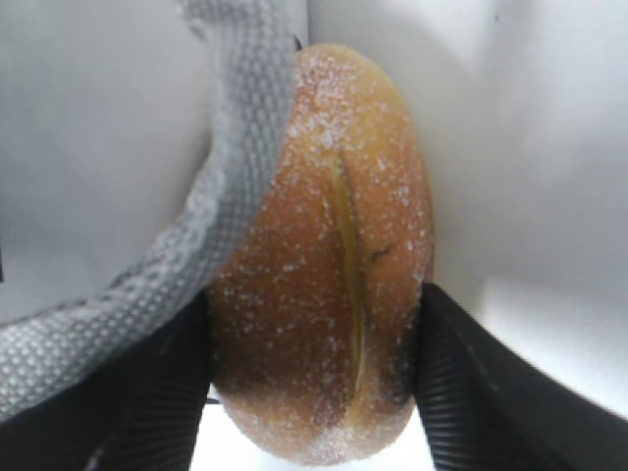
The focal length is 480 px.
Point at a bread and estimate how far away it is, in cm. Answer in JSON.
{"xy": [312, 301], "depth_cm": 10.0}
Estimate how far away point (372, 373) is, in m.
0.106
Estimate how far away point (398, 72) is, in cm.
13.7
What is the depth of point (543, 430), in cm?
6.4
